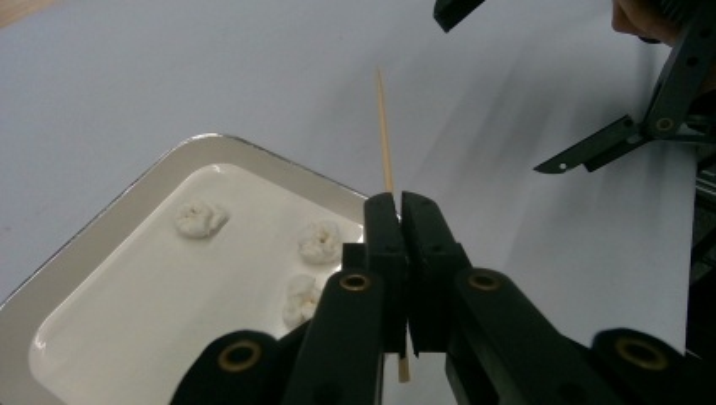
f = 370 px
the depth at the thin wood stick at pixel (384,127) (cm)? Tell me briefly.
I'd estimate 23.8 cm.
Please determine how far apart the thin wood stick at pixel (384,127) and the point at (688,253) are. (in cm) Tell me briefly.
Around 18.3 cm.
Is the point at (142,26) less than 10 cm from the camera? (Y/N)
N
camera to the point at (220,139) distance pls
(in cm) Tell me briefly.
Its depth is about 21.1 cm.
